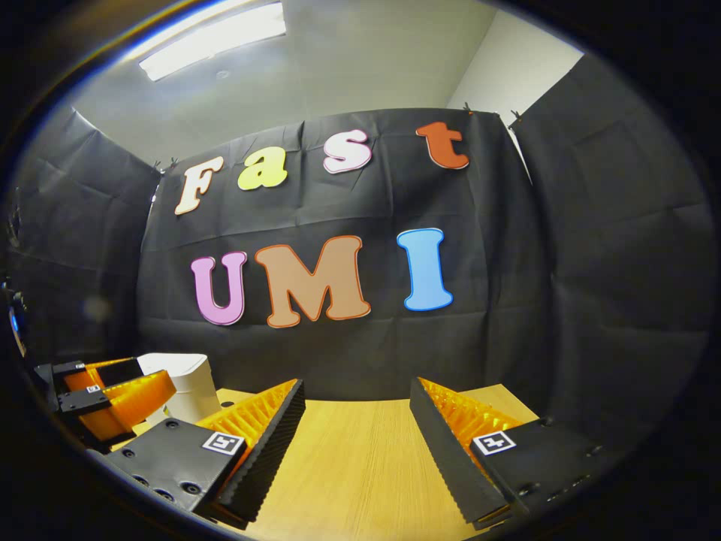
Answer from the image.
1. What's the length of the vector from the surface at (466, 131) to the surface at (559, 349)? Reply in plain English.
Taking depth into account, the surface at (466, 131) and the surface at (559, 349) are 1.070 m apart.
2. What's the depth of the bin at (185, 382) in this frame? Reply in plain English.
Relative to the camera, the bin at (185, 382) sits at a depth of 0.339 m.
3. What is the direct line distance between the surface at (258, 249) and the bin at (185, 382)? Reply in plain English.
The surface at (258, 249) and the bin at (185, 382) are 0.582 m apart.
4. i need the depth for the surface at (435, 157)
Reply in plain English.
From the viewpoint of this photo, the surface at (435, 157) is 0.837 m away.
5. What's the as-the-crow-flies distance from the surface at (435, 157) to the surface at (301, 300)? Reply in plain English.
The distance separating the surface at (435, 157) and the surface at (301, 300) is roughly 0.774 m.
